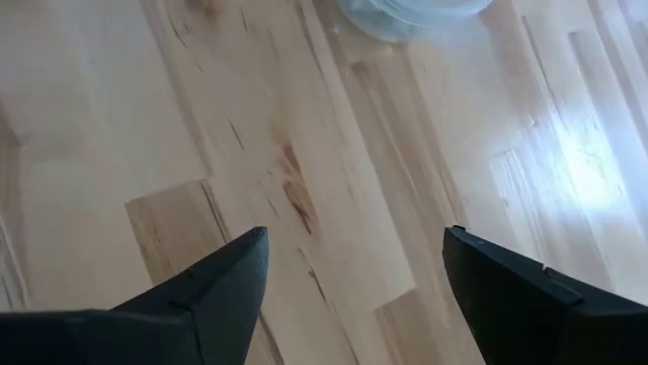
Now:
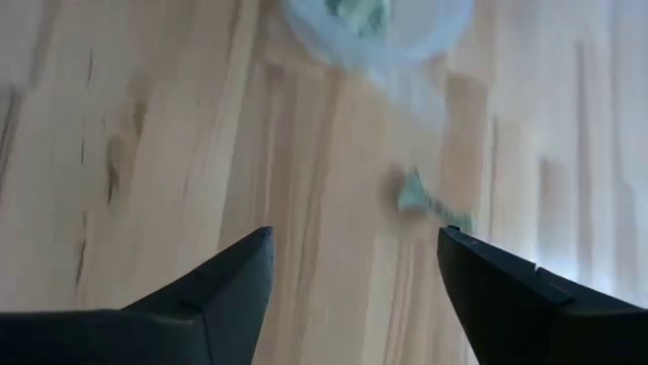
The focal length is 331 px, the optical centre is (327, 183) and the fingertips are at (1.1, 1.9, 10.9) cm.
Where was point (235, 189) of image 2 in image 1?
[384, 178]
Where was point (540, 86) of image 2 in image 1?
out of view
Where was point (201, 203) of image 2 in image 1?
[368, 201]
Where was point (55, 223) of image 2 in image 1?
[286, 267]
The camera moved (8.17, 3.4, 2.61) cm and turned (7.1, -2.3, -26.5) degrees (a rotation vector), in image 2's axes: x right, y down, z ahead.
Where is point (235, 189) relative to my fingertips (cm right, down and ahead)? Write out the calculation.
Same point in image 1: (384, 178)
Lens distortion: small
With the camera's turn undone = (384, 178) rotated by (-7.1, 2.3, 26.5) degrees = (385, 247)
Parallax in x = 385 - 235 = 150 px
Pixels from centre = 385 - 327 = 58 px
Depth = (focal length * move right - pixels from centre * move ahead) / parallax = (331 * 8.17 - 58 * 2.61) / 150 = (2704.27 - 151.38) / 150 = 2552.89 / 150 = 17.0 cm
Right of the camera = (x - centre x) * depth / focal length = (235 - 327) * 17.0 / 331 = -4.7 cm
Down from the camera = (y - centre y) * depth / focal length = (189 - 183) * 17.0 / 331 = 0.3 cm
Offset = (right, down, depth) - fingertips = (-4.7, 0.3, 17.0) - (1.1, 1.9, 10.9) = (-5.8, -1.6, 6.1) cm
Would the fingertips close on that exact spot? no
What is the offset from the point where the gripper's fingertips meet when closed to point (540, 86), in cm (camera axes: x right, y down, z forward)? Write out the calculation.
Same point in image 1: out of view, so can't triangulate
Estimated depth: about 26.0 cm
Right of the camera: about 17.0 cm
Down from the camera: about -7.7 cm
Offset = (right, down, depth) - fingertips = (17.0, -7.7, 26.0) - (1.1, 1.9, 10.9) = (15.9, -9.6, 15.1) cm
Would the fingertips close on that exact spot? no
